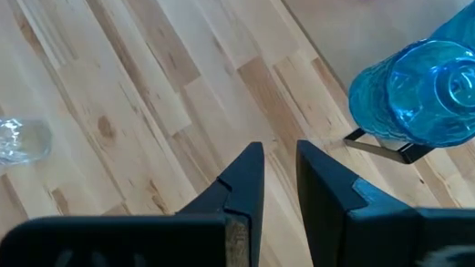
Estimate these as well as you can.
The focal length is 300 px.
Question: Which image half, left or right, should the arm drop a lid in so it shares a side with the blue vase at (425, 97)?
Answer: Right.

Question: Would the NumPy slice img[:, :img.shape[1] // 2] include the blue vase at (425, 97)?
Answer: No.

